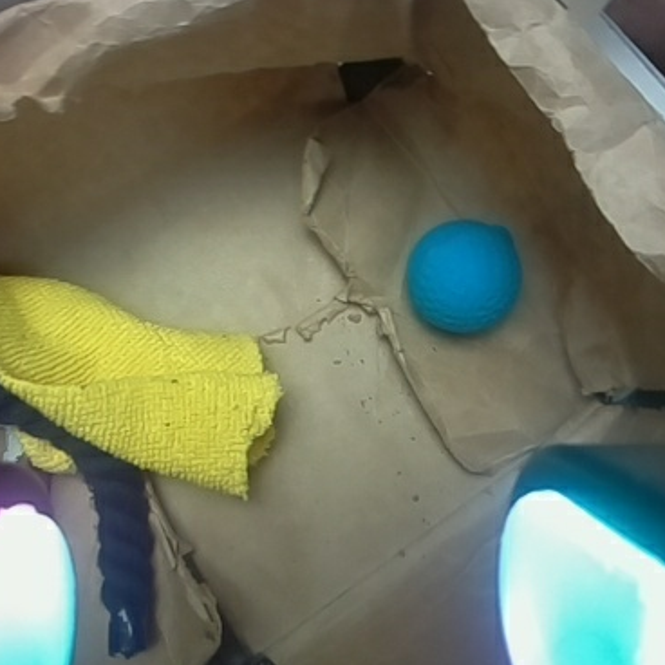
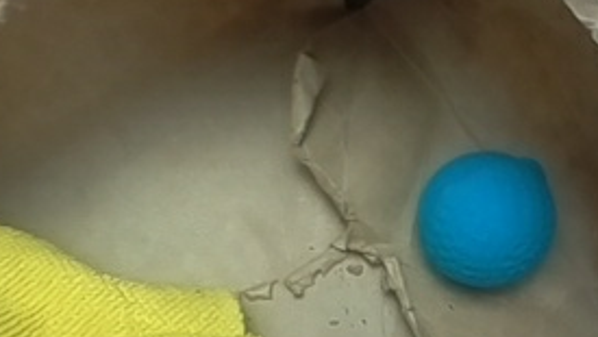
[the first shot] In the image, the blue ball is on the right.
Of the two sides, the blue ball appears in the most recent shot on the right.
